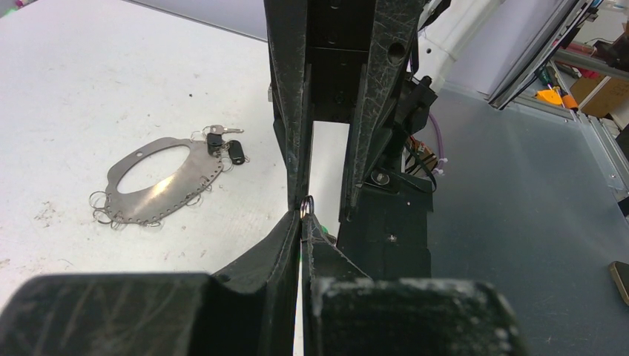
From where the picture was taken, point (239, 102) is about 23 inches away.
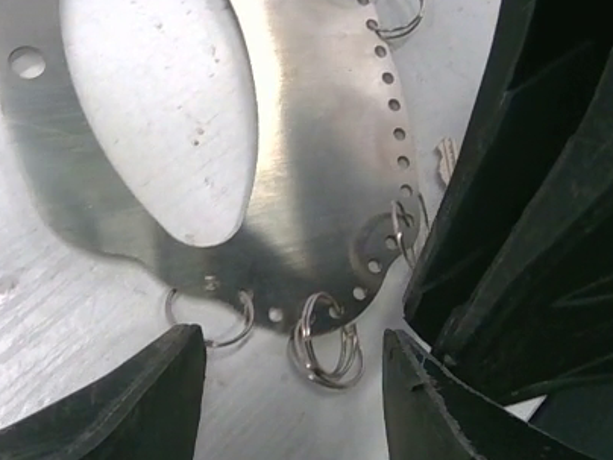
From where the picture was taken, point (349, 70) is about 8 inches away.
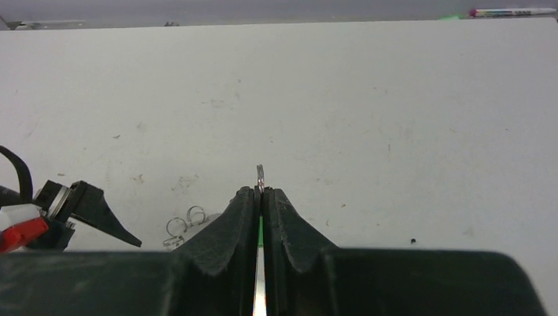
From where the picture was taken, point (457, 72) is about 20 inches away.
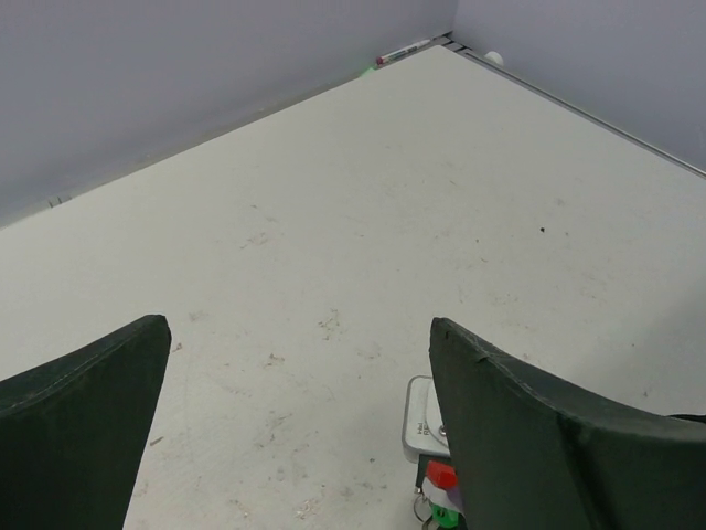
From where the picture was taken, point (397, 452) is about 16 inches away.
